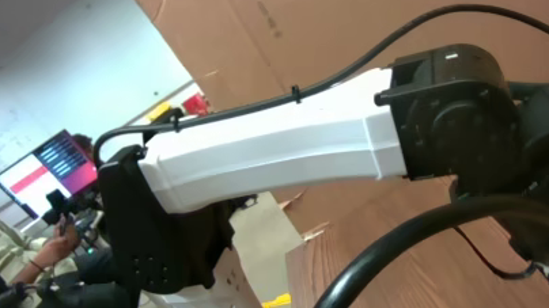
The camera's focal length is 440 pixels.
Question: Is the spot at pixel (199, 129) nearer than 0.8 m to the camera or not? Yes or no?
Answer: Yes

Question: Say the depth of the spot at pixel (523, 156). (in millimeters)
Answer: About 239 mm

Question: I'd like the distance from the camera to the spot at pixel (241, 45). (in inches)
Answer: About 35.9 in

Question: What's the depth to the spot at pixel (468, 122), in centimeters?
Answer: About 23.2 cm

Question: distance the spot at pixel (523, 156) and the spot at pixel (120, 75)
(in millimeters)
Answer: About 4053 mm

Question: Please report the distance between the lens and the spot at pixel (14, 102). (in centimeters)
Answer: About 399.8 cm

